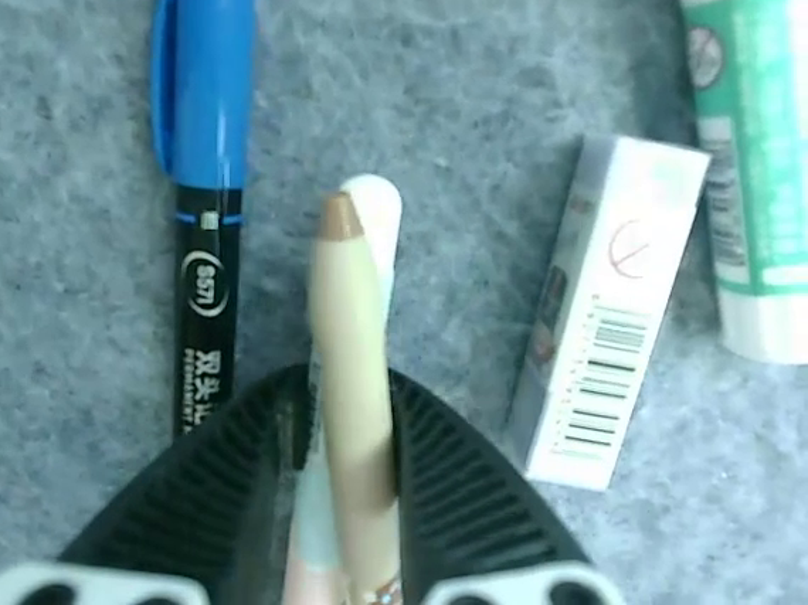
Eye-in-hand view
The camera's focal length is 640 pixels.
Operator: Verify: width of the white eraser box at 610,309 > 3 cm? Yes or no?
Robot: No.
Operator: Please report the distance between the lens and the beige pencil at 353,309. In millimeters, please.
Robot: Roughly 95 mm.
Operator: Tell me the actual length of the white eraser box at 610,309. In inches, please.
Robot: Roughly 2.3 in.
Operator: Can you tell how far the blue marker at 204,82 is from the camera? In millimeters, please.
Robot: Roughly 97 mm.
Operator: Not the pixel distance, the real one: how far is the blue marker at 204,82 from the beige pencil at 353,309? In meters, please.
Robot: Roughly 0.041 m.
